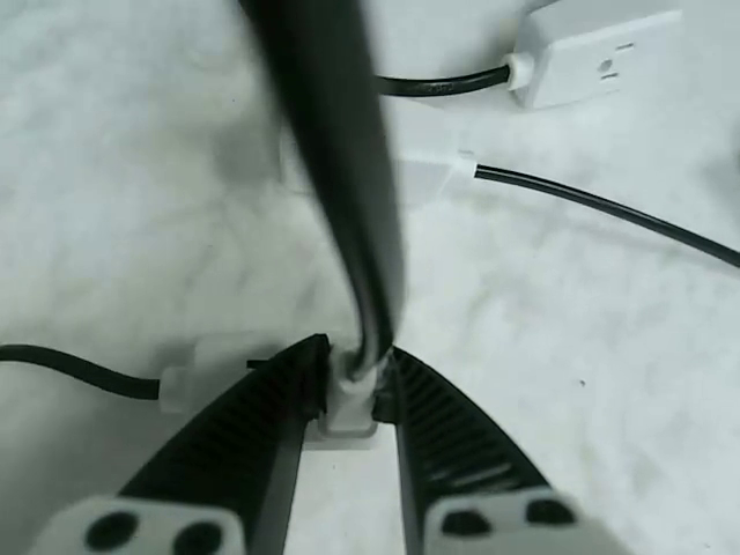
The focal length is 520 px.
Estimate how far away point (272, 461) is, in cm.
8.9
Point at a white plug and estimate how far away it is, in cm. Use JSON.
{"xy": [582, 49], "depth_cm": 16.5}
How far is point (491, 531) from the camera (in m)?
0.073
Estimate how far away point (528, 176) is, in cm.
16.7
